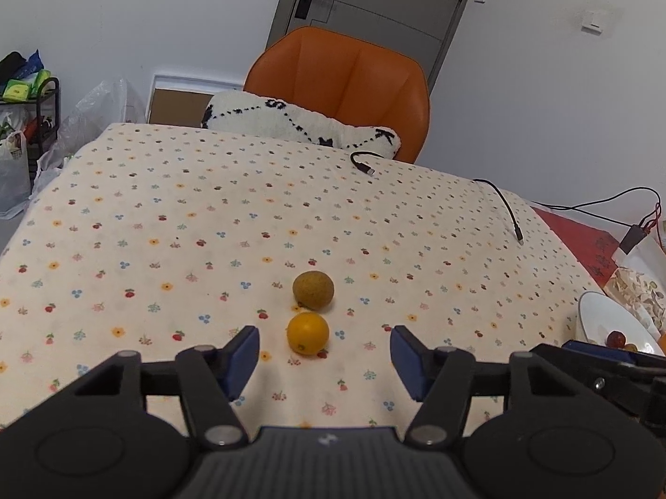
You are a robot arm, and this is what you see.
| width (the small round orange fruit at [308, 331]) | 2.5 cm |
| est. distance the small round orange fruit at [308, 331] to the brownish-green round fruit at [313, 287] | 3.8 cm |
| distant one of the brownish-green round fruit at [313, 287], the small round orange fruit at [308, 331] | the brownish-green round fruit |
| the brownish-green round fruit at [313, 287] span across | 2.7 cm |
